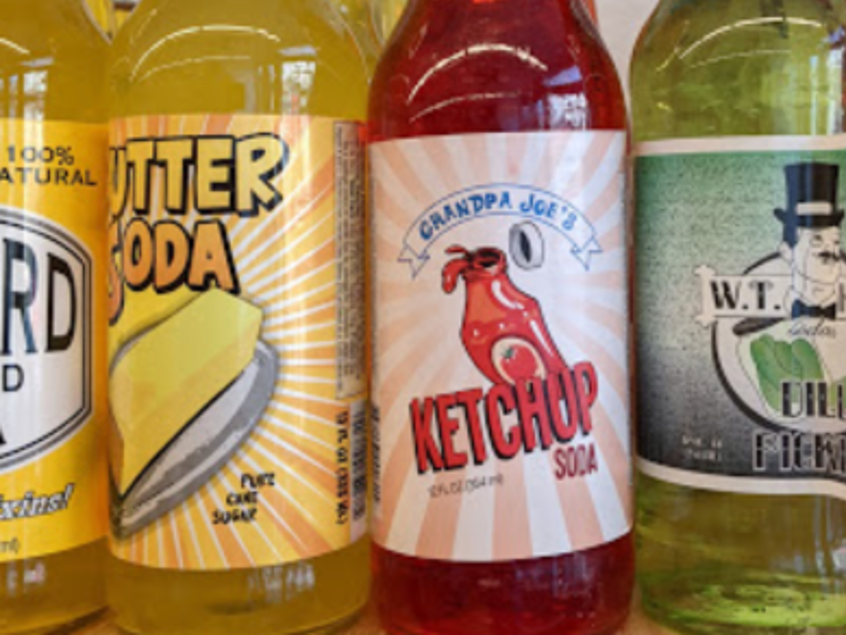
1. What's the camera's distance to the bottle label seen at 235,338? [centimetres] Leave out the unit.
41.3
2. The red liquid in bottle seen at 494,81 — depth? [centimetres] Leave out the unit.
41.7
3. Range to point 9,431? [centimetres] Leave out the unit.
42.0
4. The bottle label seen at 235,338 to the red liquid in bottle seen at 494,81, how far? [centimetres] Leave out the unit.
8.6
